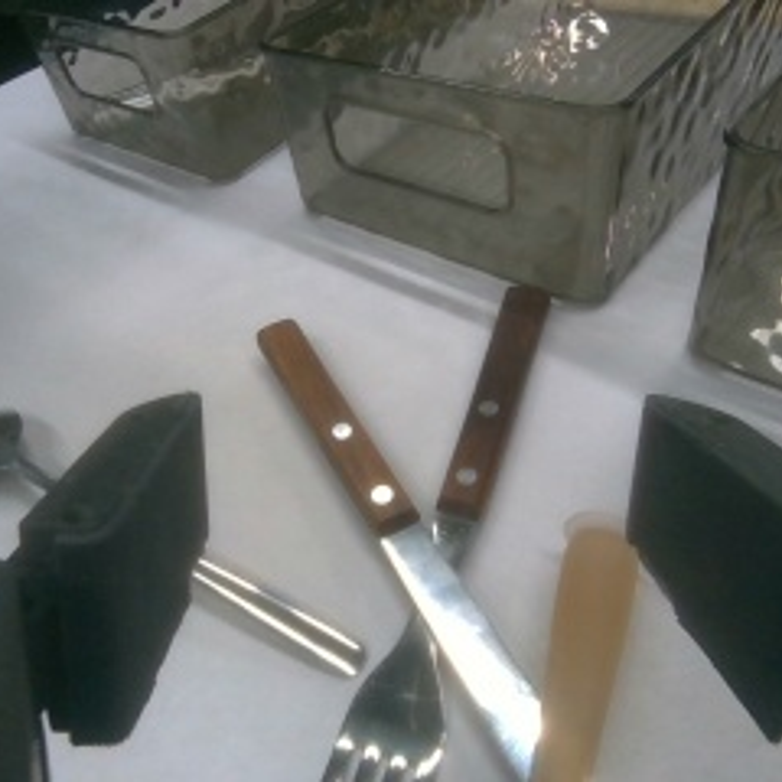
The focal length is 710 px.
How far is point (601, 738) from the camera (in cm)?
15.9
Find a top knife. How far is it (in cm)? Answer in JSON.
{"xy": [392, 529], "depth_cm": 19.7}
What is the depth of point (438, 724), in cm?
16.4
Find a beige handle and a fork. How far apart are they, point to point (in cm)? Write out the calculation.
Beige handle: at (588, 643), depth ≈ 16.0 cm
Fork: at (399, 718), depth ≈ 16.6 cm
Gap in the image plane ≈ 4.7 cm
Depth gap = 16.6 - 16.0 = 0.6 cm
Distance = √(gap in the image plane² + depth gap²) = √(4.7² + 0.6²) = 4.7 cm
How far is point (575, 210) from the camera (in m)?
0.228
